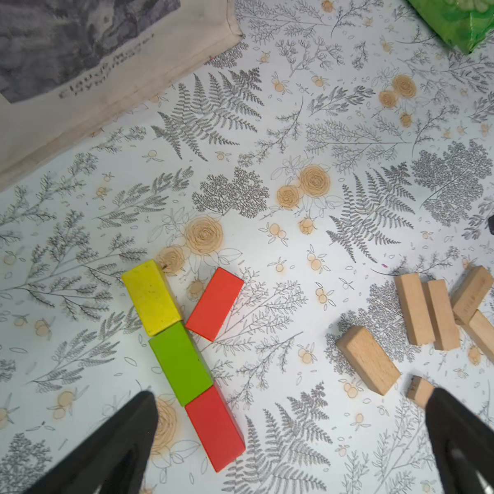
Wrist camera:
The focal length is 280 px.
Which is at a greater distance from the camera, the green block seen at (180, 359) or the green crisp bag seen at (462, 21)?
green crisp bag
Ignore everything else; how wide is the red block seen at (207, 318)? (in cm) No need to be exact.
3
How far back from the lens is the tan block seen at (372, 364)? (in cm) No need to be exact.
28
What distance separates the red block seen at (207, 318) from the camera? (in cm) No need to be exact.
25
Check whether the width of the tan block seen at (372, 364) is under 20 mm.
no
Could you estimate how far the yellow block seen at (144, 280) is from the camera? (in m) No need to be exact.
0.25
